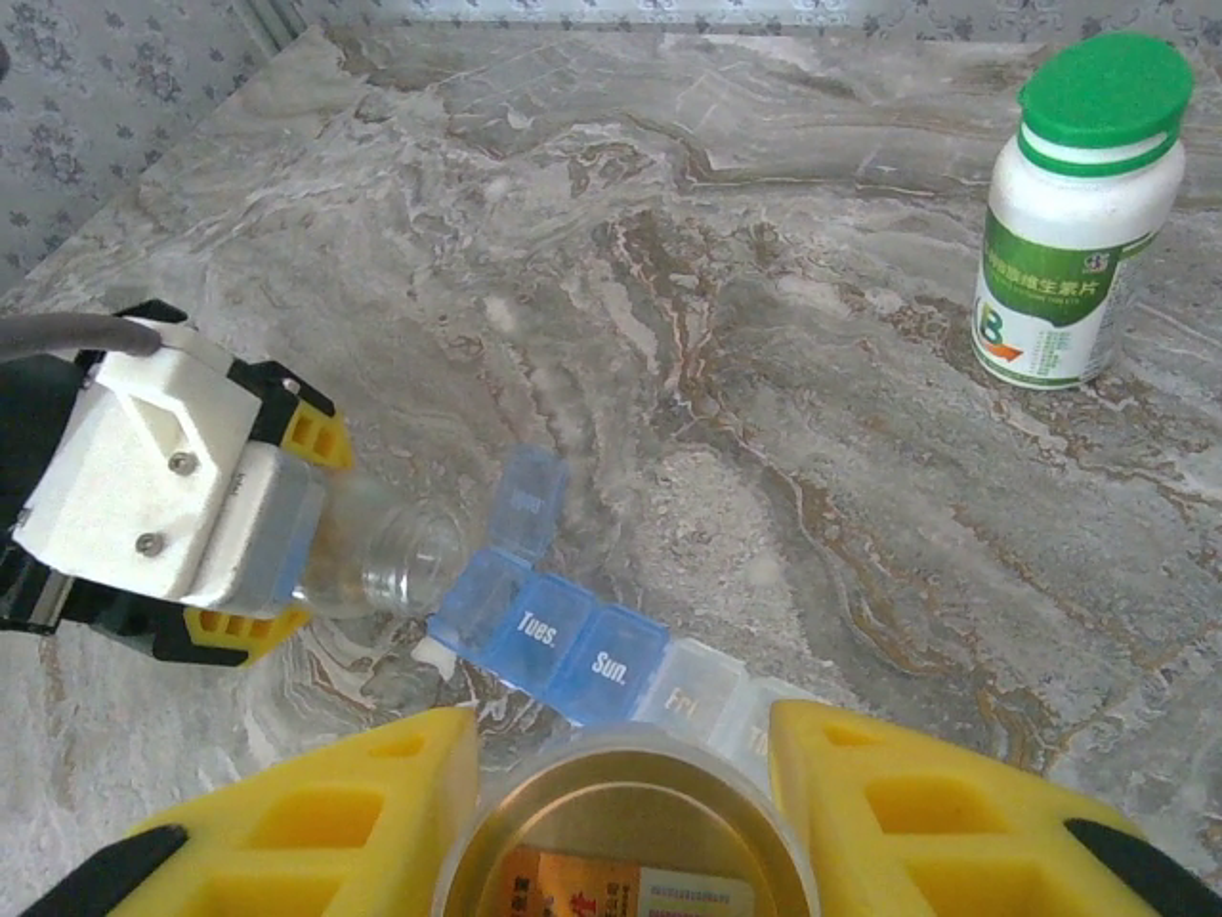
### If each half of the frame held a separate inventory, which half's inventory, right or left, would be missing the green-capped bottle located at (1079, 209)?
left

### If you ran a tape measure from the lens to each object, which of the raised lid or the green-capped bottle located at (1079, 209) would give the larger reading?
the raised lid

### Viewing this image upside down (turned, not mirrored), which side of the green-capped bottle located at (1079, 209) is the raised lid on, left or right?
right

### A time-of-flight sensor at the camera times light round trips. Which gives the shorter round trip: the green-capped bottle located at (1079, 209) or the raised lid?
the green-capped bottle

### Reading the picture upward from its lower edge, which comes last, the raised lid or the green-capped bottle located at (1079, 209)?
the green-capped bottle

### If the photo is trimmed a little at a time from the bottom, which of the green-capped bottle located at (1079, 209) or the raised lid gets cut off first?
the raised lid

